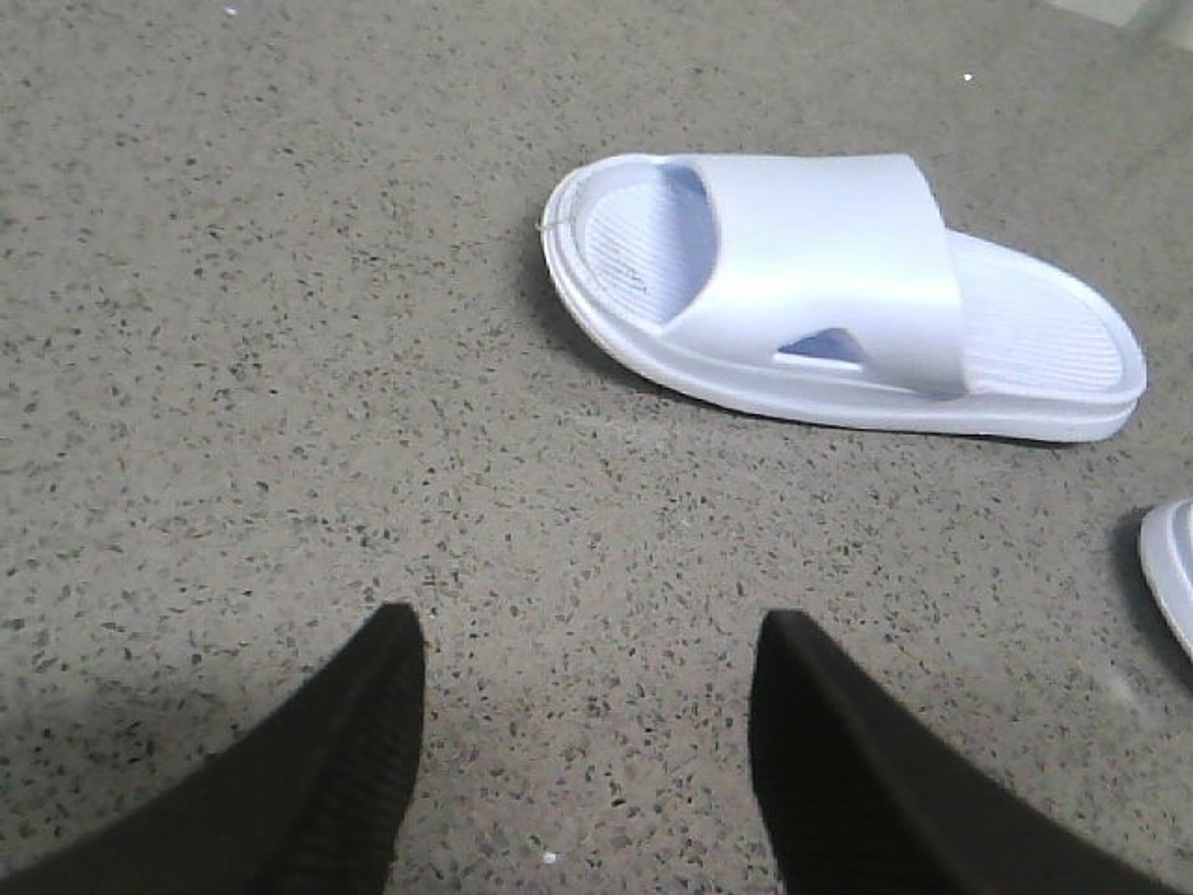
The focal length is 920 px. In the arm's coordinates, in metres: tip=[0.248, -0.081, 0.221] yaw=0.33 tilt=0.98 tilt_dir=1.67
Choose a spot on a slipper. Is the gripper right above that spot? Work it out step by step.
Slipper: pixel (806, 289)
Where the gripper would land: (416, 819)
Gap right in the picture ≈ 0.088 m
Gap up in the picture ≈ 0.143 m
Picture right, in the arm's axes = (cos(yaw), sin(yaw)) = (cos(0.33), sin(0.33)) = (0.946, 0.324)
Picture up, in the arm's axes = (-sin(yaw), cos(yaw)) = (-0.324, 0.946)
Move = gap right × picture right + gap up × picture up = 0.088 × (0.946, 0.324) + 0.143 × (-0.324, 0.946) = (0.037, 0.164) m
New position = tip + move = (0.248, -0.081) + (0.037, 0.164) = (0.285, 0.083) m
Length of the move = √(0.037² + 0.164²) = 0.168 m
Lined up (within 0.02 m)? 0.168 ≥ 0.02, so no
